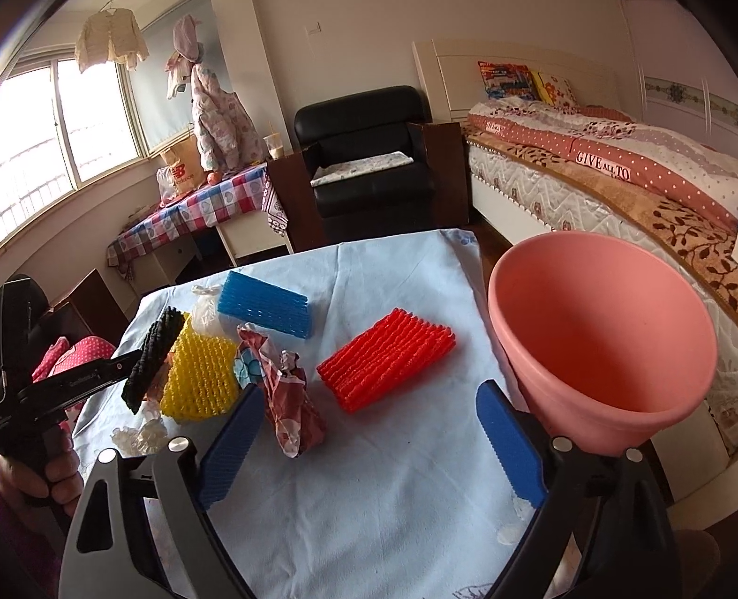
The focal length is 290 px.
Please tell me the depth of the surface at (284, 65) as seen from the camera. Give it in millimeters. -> Close to 1418 millimeters.
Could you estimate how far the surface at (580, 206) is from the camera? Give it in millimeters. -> The camera is 545 millimeters from the surface at (580, 206).
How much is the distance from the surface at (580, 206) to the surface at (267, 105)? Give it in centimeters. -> About 185.8 centimeters.
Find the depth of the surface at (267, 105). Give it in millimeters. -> Its depth is about 1510 millimeters.
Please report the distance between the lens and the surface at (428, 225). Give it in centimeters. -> Somewhere near 139.4 centimeters.
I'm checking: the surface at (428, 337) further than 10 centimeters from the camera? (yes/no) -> yes
